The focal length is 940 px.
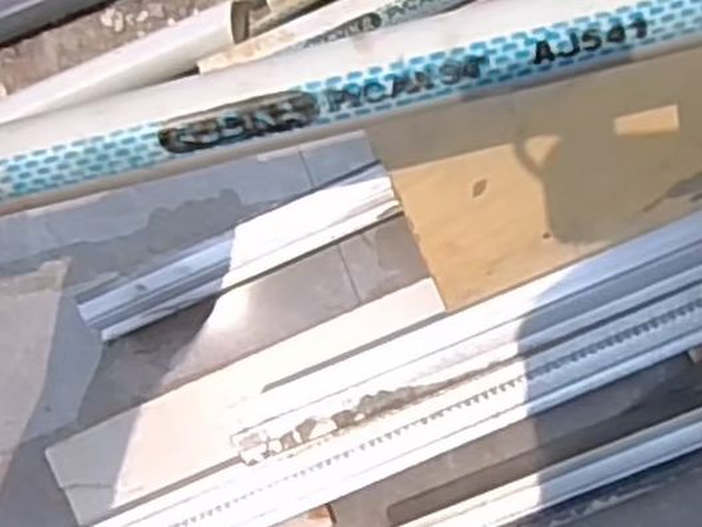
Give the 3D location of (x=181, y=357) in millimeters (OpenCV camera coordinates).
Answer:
(-92, 51, 510)

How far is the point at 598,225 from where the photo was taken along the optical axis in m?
0.45

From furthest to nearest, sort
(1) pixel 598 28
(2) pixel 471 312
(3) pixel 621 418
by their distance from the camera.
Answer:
1. (3) pixel 621 418
2. (2) pixel 471 312
3. (1) pixel 598 28

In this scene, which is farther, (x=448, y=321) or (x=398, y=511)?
(x=398, y=511)

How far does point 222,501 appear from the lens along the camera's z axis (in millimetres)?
468

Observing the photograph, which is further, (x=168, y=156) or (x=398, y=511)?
(x=398, y=511)

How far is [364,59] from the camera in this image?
25.3 cm

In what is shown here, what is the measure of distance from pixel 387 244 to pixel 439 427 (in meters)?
0.10

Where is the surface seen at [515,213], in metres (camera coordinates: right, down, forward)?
(0.078, -0.024, 0.450)

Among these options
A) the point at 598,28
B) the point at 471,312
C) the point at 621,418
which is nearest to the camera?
the point at 598,28

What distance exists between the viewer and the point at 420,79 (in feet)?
0.83

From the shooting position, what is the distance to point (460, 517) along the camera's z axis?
470mm

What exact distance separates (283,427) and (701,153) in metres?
0.23

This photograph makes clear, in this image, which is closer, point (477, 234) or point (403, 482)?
point (477, 234)

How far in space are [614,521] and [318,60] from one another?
340mm

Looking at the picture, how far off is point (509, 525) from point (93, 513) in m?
0.22

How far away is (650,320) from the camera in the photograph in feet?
1.49

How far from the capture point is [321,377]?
0.44m

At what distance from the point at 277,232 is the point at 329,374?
8.1cm

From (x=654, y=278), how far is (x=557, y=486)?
117 millimetres

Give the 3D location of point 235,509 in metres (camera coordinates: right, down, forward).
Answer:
(-0.058, 0.123, 0.469)

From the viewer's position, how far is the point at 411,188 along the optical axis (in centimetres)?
44.4

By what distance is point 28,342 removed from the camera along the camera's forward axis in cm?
51.0
